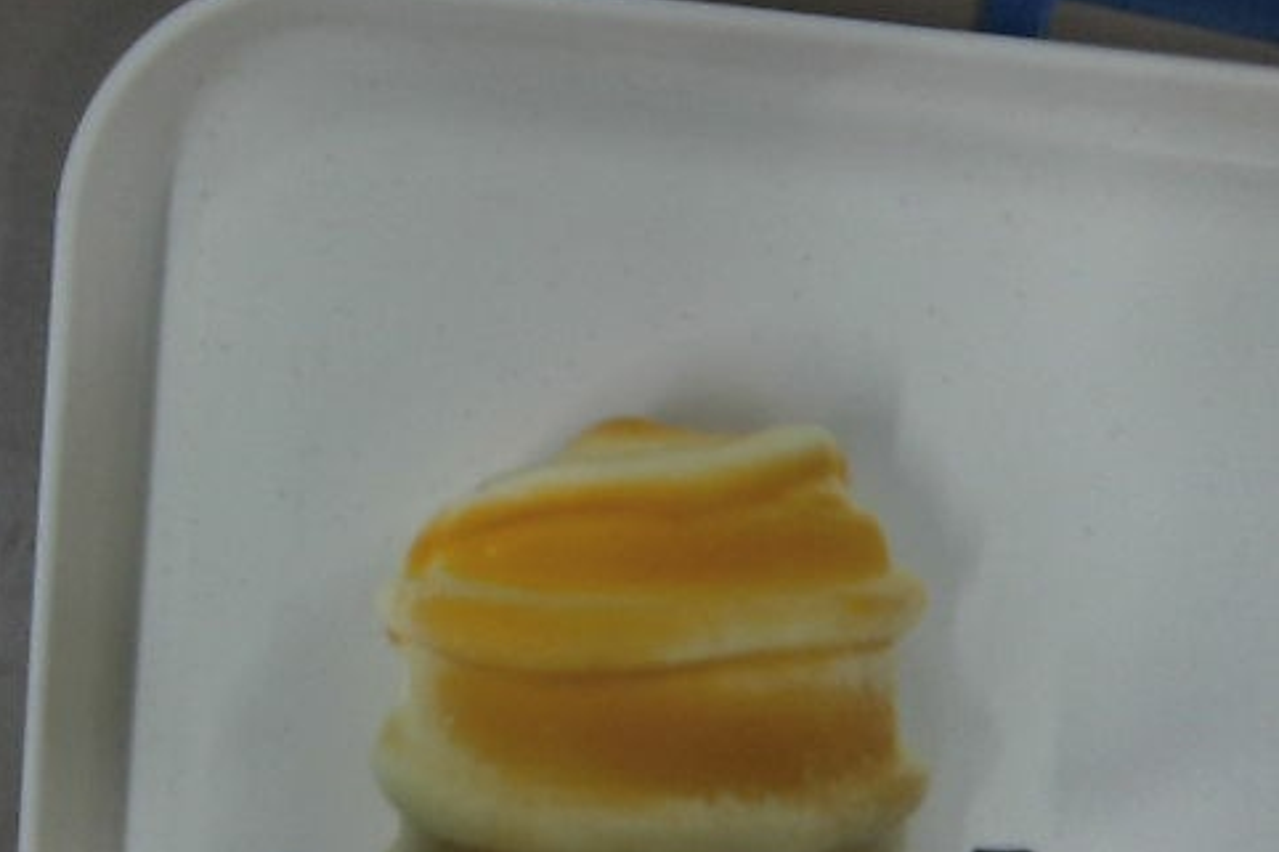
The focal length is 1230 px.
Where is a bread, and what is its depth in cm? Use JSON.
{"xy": [646, 715], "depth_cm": 13.5}
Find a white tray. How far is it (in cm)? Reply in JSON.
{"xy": [486, 213], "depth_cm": 16.4}
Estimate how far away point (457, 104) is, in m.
0.16
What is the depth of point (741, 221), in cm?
16.5
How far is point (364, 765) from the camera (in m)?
0.17
